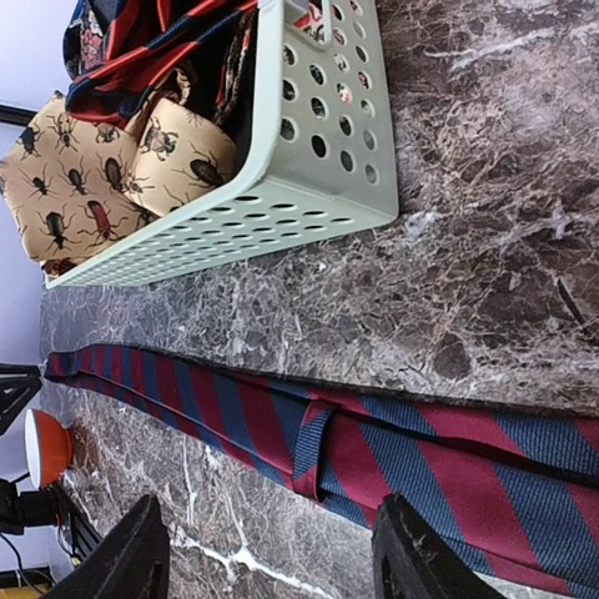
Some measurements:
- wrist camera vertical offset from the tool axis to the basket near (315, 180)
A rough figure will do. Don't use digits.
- up sixty-five millimetres
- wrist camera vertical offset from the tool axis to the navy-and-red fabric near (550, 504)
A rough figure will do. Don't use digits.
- down fifteen millimetres
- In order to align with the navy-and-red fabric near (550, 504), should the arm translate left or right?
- right
